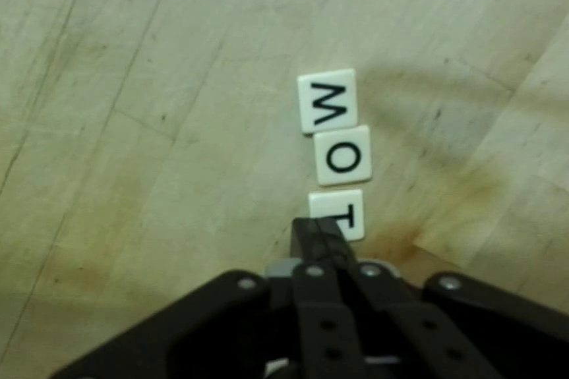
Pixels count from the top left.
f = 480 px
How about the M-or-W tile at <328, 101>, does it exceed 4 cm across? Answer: no
